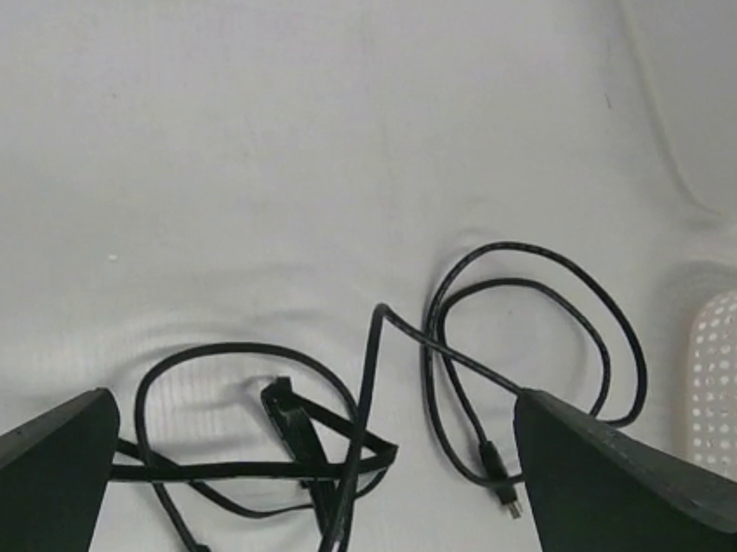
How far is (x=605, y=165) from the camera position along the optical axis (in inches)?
20.88

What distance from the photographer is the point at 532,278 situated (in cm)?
47.1

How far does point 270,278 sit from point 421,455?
0.14 meters

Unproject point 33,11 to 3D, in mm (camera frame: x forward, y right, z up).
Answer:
(328, -163, 129)

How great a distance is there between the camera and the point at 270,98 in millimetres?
389

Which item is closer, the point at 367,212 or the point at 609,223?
the point at 367,212

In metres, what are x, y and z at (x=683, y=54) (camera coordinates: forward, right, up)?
(0.527, 0.230, 0.161)

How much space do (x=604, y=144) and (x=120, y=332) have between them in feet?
1.26

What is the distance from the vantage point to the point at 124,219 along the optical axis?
0.33 metres

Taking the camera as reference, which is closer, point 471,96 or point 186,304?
point 186,304

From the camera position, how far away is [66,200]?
1.051 feet

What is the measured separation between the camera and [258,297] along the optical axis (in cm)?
36.4

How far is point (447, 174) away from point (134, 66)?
201 millimetres

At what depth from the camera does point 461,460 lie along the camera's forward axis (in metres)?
0.41

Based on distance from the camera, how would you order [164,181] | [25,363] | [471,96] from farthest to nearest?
[471,96], [164,181], [25,363]

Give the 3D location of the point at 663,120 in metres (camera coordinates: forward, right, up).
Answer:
(0.562, 0.231, 0.121)

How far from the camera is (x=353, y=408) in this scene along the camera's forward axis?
377 mm

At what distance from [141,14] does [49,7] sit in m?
0.05

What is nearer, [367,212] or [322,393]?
[322,393]

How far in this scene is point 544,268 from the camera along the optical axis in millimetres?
479

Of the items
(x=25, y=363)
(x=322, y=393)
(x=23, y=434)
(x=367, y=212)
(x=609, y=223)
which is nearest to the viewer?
(x=23, y=434)

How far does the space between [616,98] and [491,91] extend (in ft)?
0.42

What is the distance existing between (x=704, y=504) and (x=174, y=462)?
0.926 feet
